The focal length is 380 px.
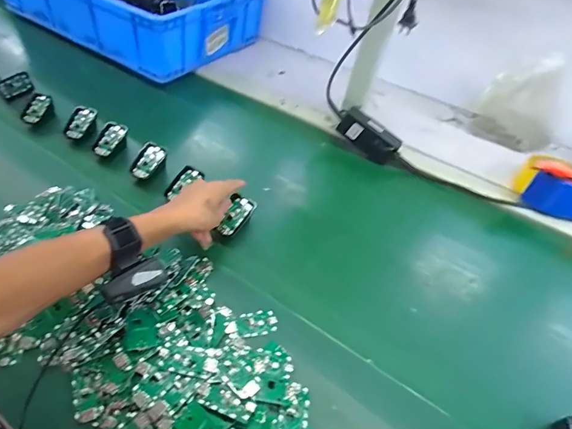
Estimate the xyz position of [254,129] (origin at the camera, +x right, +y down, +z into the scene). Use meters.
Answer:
(-0.069, -0.177, 0.787)

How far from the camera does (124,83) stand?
888 mm

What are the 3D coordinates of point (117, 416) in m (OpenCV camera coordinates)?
(-0.177, 0.212, 0.376)

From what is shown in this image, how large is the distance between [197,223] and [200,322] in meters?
0.122

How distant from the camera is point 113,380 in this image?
0.393 metres

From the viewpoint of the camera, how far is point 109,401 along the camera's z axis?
1.262ft

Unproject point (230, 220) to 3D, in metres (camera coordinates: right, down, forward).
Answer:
(-0.085, 0.010, 0.562)

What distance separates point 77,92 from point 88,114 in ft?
0.863

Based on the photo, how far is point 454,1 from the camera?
2.543 ft

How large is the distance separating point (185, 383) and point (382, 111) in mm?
725

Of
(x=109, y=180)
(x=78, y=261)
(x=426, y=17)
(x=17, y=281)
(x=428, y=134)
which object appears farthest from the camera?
(x=428, y=134)

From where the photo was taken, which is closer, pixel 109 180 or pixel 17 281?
pixel 17 281

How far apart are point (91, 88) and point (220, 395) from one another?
0.798 metres

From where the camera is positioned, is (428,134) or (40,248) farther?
(428,134)

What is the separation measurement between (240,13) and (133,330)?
2.653 feet

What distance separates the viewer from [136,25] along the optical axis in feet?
2.436

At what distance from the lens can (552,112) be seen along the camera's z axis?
3.005 feet

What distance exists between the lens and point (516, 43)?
0.846m

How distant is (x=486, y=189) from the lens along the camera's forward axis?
28.94 inches

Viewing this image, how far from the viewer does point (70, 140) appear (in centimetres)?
65.3

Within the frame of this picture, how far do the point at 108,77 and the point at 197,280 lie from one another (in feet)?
2.123

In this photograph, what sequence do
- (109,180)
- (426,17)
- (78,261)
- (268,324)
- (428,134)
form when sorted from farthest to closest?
1. (428,134)
2. (426,17)
3. (109,180)
4. (268,324)
5. (78,261)

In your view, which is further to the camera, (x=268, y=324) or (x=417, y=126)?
(x=417, y=126)
